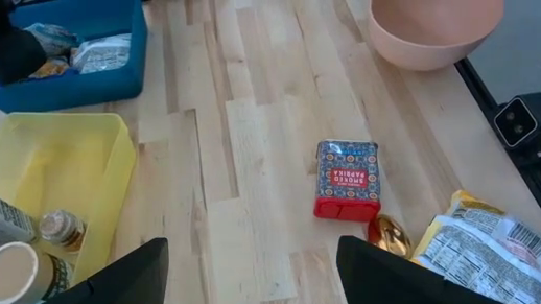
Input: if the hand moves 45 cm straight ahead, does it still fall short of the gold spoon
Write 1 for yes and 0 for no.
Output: 0
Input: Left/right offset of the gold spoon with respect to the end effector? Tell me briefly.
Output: About 17.2 cm to the right.
